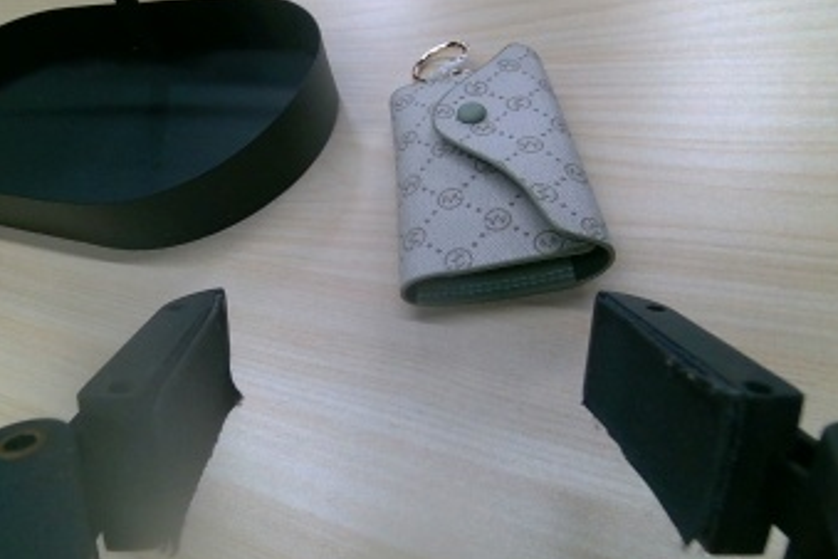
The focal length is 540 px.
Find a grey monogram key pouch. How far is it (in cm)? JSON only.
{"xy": [500, 223], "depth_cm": 16.9}
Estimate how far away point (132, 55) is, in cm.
34.8
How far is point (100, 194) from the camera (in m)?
0.267
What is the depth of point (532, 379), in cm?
15.9
